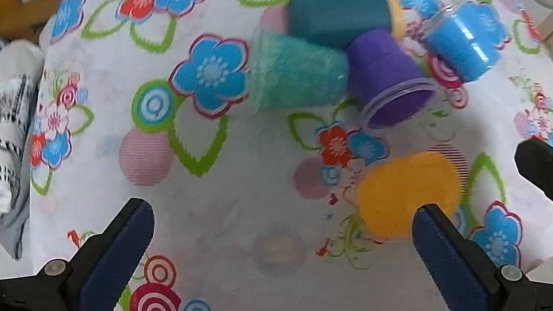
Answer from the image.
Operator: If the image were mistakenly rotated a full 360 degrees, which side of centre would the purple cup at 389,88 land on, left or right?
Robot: Right
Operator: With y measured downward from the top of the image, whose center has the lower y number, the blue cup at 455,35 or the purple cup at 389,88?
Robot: The blue cup
